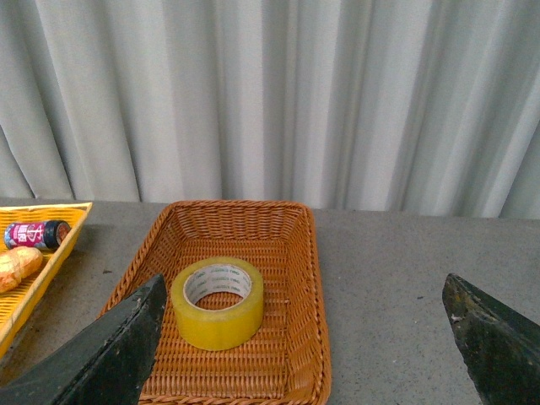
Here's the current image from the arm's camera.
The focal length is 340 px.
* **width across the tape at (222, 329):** 4.0 inches
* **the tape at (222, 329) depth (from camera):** 14.4 inches
